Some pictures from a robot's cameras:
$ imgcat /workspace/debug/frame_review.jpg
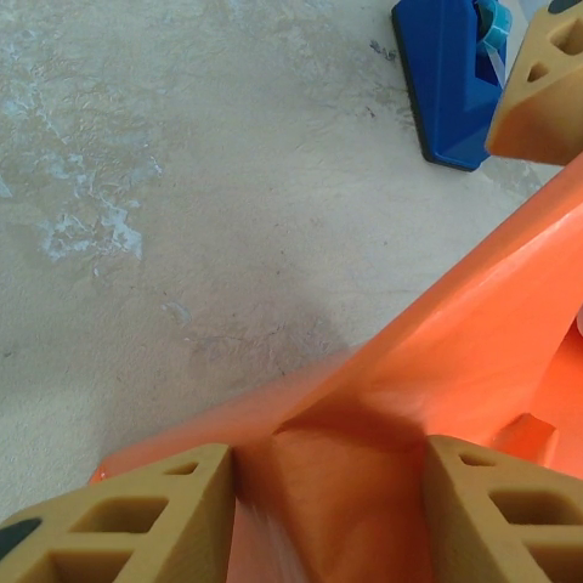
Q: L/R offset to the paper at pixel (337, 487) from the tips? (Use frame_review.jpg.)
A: 0.2 centimetres to the right
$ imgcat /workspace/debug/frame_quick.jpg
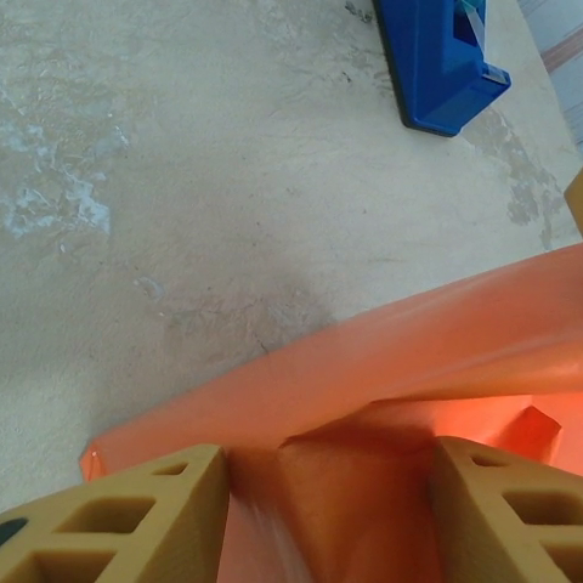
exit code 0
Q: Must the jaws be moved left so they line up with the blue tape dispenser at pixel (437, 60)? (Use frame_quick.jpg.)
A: No
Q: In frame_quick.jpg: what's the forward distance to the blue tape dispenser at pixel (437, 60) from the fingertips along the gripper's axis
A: 31.7 centimetres
